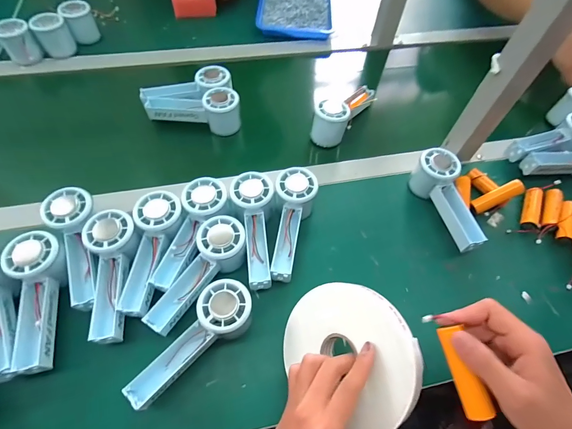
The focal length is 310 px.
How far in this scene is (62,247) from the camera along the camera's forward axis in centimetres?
38.0

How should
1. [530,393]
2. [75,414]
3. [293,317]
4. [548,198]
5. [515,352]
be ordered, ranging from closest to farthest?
[530,393], [515,352], [293,317], [75,414], [548,198]

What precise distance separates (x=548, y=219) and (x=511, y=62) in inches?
9.23

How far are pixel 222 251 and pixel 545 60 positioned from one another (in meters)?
0.45

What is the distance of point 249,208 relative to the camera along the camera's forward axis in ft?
1.33

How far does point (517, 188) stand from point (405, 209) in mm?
158

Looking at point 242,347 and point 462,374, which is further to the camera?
point 242,347

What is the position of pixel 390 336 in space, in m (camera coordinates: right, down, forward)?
(0.093, 0.109, 0.275)

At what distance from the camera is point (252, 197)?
0.41 m

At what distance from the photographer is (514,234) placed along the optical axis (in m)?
0.46

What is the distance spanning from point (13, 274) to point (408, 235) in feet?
1.61

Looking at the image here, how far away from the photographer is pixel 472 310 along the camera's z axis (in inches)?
10.09

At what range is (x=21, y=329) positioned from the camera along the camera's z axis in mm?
342

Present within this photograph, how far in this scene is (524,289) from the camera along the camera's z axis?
0.41 meters

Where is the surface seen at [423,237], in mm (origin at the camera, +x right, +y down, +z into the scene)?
(199, 33, 447)

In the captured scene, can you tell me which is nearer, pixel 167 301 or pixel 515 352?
pixel 515 352

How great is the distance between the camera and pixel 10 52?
1.953 feet

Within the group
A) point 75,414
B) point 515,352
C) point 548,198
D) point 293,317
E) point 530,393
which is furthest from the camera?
point 548,198

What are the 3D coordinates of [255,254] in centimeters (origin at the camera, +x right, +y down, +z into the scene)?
(-4.0, 5.4, 41.3)

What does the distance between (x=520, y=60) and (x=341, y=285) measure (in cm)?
34.8

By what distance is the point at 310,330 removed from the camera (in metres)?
0.33

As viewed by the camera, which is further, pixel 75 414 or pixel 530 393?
pixel 75 414

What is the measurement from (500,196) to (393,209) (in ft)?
0.52
